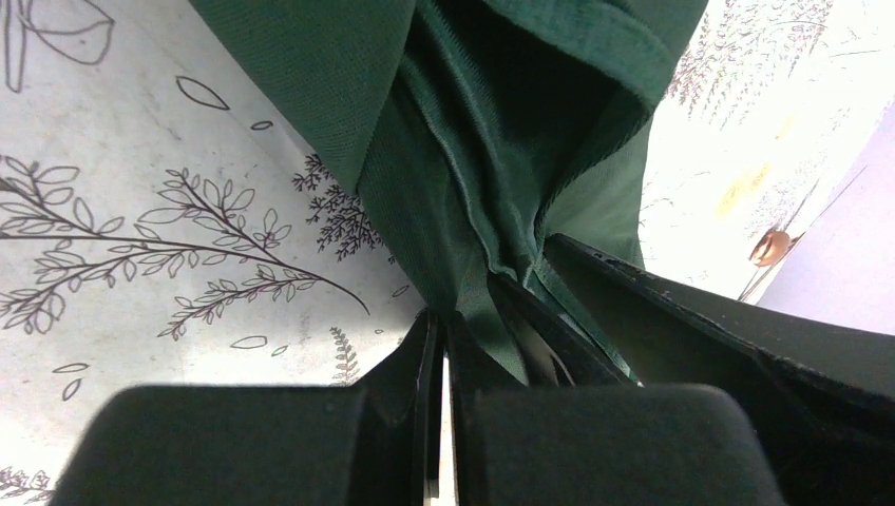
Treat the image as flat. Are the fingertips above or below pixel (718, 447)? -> above
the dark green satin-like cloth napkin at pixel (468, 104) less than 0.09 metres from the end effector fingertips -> yes
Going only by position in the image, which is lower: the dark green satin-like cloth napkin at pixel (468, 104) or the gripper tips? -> the gripper tips
